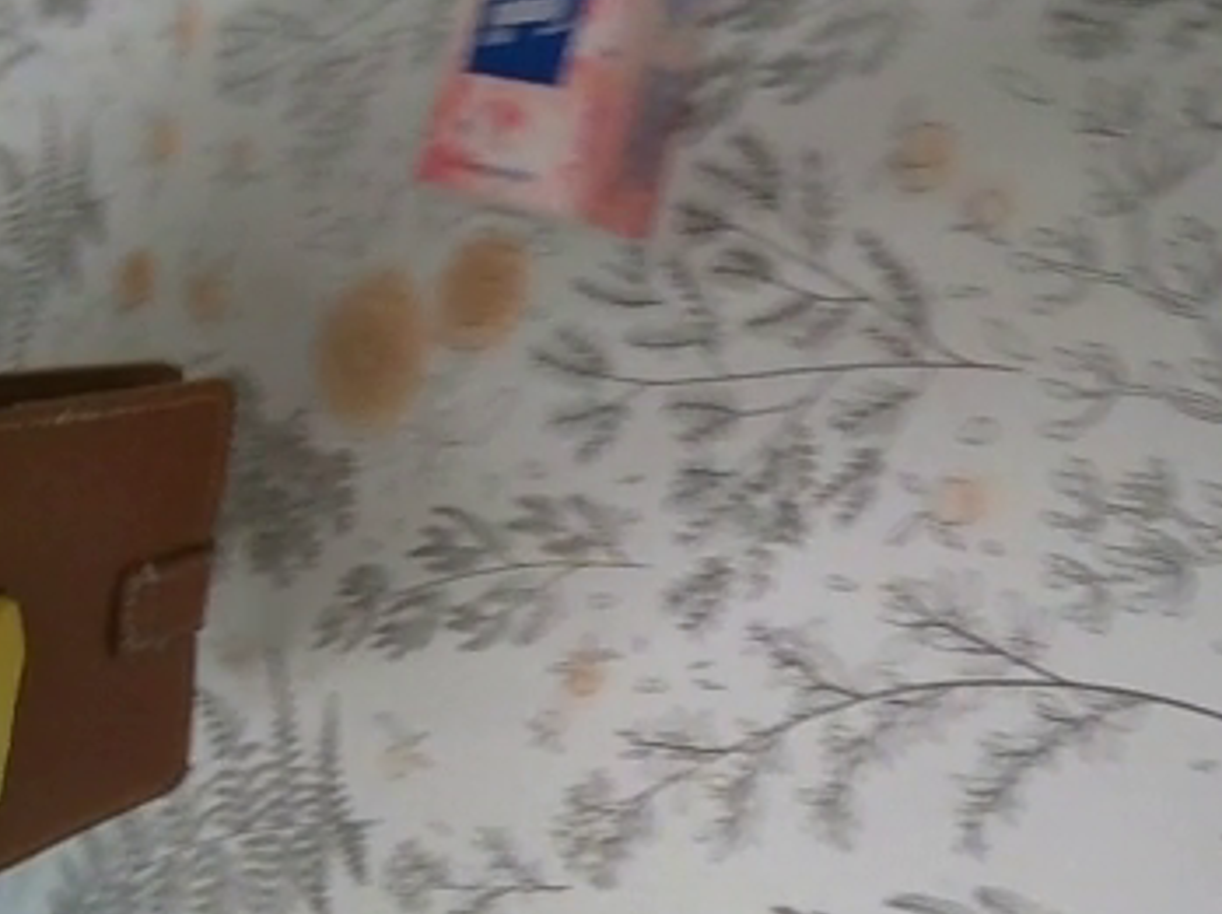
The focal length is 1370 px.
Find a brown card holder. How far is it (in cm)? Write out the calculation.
Location: (54, 492)
Edge pixels: (18, 860), (62, 371)
Apparent span = √((62 − 18)² + (860 − 371)²) = 491 px
True span ≈ 9.9 cm
Depth = focal length × true span ÷ apparent span = 1370 × 9.9 ÷ 491 = 27.6 cm
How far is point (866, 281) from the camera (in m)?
0.268
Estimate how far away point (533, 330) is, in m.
0.319
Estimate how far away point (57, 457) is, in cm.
26.0
